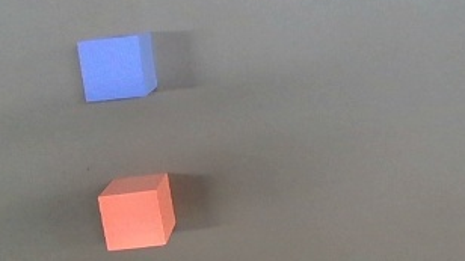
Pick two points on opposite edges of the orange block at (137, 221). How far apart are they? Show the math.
Real size: about 7.7 cm
Opposite edges: (132, 177), (141, 248)
Apparent size = sqrt((141 - 132)^2 + (248 - 177)^2) = 72 px
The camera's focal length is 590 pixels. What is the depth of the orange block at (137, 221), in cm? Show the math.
Depth = focal length * real size / apparent size = 590 * 7.7 / 72 = 63.1 cm
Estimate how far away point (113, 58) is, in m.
0.563
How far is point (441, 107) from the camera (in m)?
0.632
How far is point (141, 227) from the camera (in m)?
0.600
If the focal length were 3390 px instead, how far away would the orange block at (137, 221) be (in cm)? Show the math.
Depth = focal length * real size / apparent size = 3390 * 7.7 / 72 = 362.5 cm
